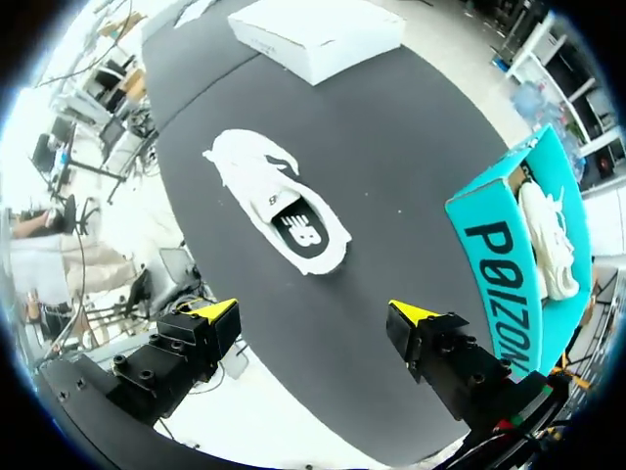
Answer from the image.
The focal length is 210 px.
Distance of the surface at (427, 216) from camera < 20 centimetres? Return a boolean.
false

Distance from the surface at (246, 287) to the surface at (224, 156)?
about 21.6 centimetres

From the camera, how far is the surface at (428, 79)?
about 32.7 centimetres

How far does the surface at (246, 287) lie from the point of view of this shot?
about 33.4 centimetres

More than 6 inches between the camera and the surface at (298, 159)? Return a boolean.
true

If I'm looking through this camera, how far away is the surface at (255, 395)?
about 103.3 centimetres

